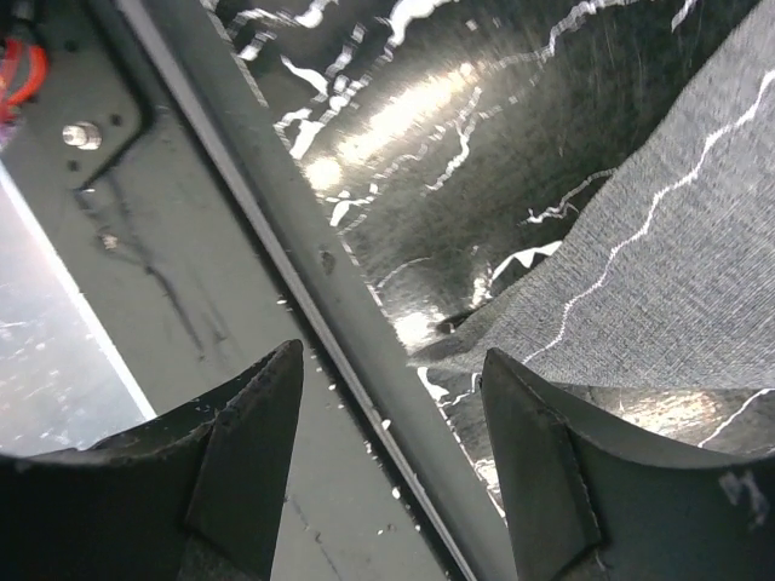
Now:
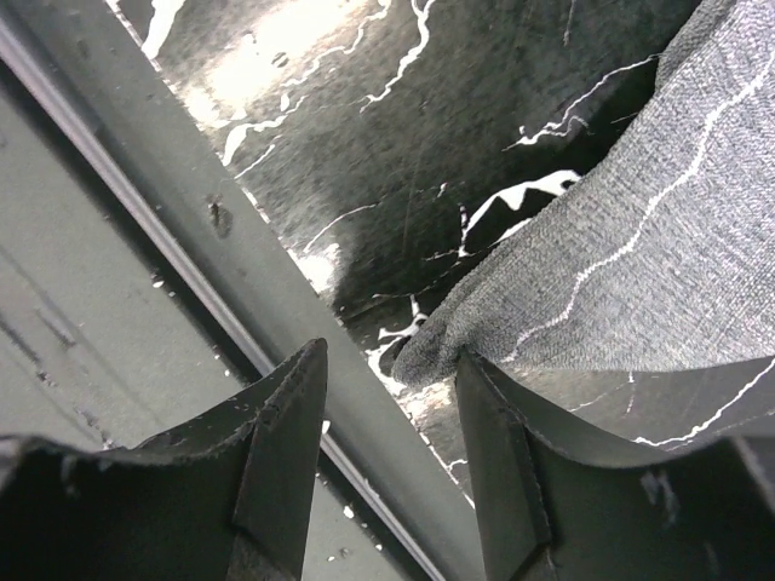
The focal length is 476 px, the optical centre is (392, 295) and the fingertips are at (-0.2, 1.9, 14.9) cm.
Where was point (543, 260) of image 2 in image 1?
[541, 295]
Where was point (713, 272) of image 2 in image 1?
[677, 314]
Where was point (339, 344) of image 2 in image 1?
[399, 356]
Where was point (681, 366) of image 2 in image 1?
[647, 384]
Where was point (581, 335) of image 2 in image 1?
[571, 354]
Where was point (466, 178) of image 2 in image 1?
[492, 243]
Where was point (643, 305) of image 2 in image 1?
[616, 331]
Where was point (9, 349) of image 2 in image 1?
[185, 337]
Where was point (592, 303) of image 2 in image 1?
[577, 326]
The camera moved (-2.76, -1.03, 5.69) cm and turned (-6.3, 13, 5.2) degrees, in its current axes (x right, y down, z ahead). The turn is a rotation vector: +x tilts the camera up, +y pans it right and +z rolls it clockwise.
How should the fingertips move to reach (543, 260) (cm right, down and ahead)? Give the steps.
In image 1: (541, 295)
Lens distortion: small
With the camera's turn undone = (541, 295) rotated by (6.3, -13, -5.2) degrees = (426, 235)
Disparity in x = 426 - 543 = -117 px
Pixels from centre = 426 - 392 = 34 px
Depth = (focal length * move right - pixels from centre * move ahead) / disparity = (476 * (-2.76) - 34 * 5.69) / (-117) = (-1313.76 - 193.46) / (-117) = -1507.22 / (-117) = 12.9 cm
Right of the camera = (x - centre x) * depth / focal length = (543 - 392) * 12.9 / 476 = 4.1 cm
Down from the camera = (y - centre y) * depth / focal length = (260 - 295) * 12.9 / 476 = -0.9 cm
From the fingertips = (right, down, depth) - fingertips = (4.1, -0.9, 12.9) - (-0.2, 1.9, 14.9) = (4.3, -2.8, -2.0) cm
Between the fingers? no
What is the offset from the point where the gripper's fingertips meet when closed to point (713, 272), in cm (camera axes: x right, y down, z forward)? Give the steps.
In image 1: (677, 314)
Lens distortion: small
With the camera's turn undone = (677, 314) rotated by (6.3, -13, -5.2) degrees = (545, 243)
Disparity in x = 545 - 713 = -168 px
Pixels from centre = 545 - 392 = 153 px
Depth = (focal length * move right - pixels from centre * move ahead) / disparity = (476 * (-2.76) - 153 * 5.69) / (-168) = (-1313.76 - 870.57) / (-168) = -2184.33 / (-168) = 13.0 cm
Right of the camera = (x - centre x) * depth / focal length = (713 - 392) * 13.0 / 476 = 8.8 cm
Down from the camera = (y - centre y) * depth / focal length = (272 - 295) * 13.0 / 476 = -0.6 cm
From the fingertips = (right, down, depth) - fingertips = (8.8, -0.6, 13.0) - (-0.2, 1.9, 14.9) = (9.0, -2.5, -1.9) cm
Between the fingers? no
